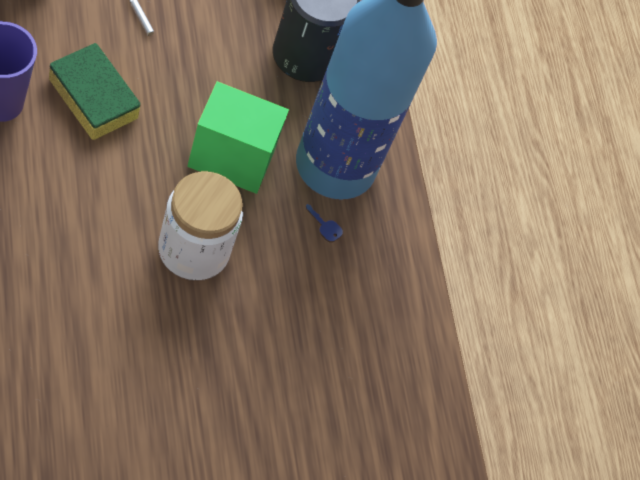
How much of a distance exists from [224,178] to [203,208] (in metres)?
0.04

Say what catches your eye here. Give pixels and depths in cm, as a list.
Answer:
- block [237, 136]: 143.5 cm
- jar [200, 225]: 135.9 cm

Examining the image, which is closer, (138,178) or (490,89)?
(138,178)

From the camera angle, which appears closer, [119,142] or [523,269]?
[119,142]

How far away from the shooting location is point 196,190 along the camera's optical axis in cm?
137.6

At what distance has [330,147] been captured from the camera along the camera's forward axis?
4.749ft

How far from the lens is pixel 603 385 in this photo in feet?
7.68

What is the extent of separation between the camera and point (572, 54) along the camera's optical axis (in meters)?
2.65

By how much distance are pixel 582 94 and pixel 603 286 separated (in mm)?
382

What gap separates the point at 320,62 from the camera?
5.081 ft

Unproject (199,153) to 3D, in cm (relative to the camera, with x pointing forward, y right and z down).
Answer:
(147.6, -12.2, -8.7)

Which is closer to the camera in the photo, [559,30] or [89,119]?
[89,119]

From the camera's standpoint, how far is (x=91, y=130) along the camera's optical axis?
148.2 centimetres

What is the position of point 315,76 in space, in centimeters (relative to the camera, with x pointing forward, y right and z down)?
(157.2, -0.5, -17.6)

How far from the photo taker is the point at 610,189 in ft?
8.28

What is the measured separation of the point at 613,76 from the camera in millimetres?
2641

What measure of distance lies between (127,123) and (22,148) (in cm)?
11.1

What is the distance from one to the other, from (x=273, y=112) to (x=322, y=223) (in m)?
0.13
